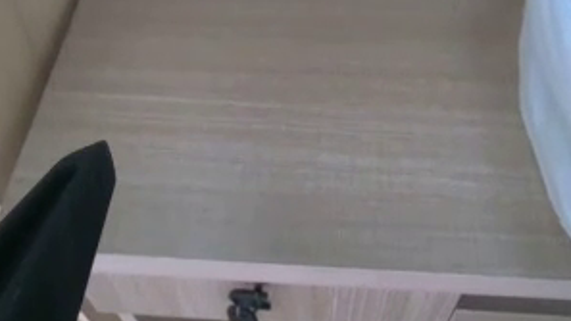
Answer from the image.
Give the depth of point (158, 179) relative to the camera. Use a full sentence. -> Point (158, 179) has a depth from the camera of 44.0 centimetres.
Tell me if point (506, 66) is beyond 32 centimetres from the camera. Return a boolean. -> True
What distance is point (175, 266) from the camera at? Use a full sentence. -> The camera sees point (175, 266) at a depth of 41.0 centimetres.
